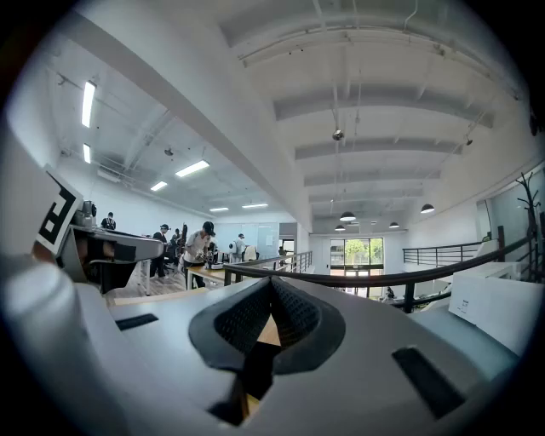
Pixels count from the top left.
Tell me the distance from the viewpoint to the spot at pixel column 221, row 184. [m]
About 5.003m.

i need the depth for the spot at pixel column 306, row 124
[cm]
About 238.6cm.

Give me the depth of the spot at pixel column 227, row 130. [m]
About 1.073m.

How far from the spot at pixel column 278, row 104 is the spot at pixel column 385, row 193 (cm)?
About 510.6cm.

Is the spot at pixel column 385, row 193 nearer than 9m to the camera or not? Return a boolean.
True

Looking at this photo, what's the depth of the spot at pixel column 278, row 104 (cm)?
About 194.5cm.

